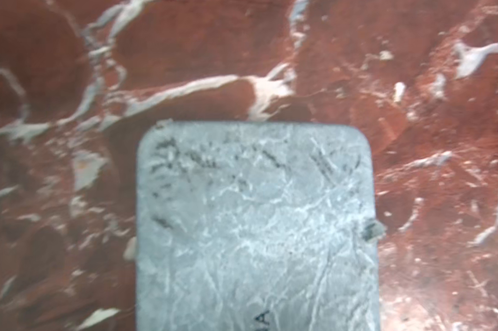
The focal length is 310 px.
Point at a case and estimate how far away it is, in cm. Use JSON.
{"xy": [257, 266], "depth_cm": 7.6}
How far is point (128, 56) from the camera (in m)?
0.115
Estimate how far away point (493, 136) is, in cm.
13.3
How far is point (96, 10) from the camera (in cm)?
11.5
